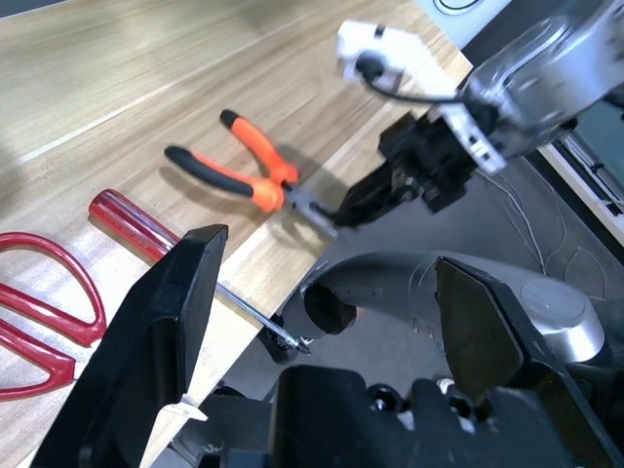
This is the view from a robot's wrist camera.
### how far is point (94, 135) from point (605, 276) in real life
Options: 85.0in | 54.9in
85.0in

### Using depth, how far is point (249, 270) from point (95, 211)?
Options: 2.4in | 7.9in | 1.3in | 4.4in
4.4in

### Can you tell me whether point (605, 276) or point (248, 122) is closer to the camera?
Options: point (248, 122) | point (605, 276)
point (248, 122)

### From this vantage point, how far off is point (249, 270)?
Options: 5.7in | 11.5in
11.5in

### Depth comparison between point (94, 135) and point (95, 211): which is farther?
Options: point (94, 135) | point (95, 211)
point (94, 135)

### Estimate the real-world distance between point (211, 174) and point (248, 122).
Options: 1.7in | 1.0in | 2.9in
2.9in

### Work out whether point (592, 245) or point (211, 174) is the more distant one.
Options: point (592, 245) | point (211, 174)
point (592, 245)

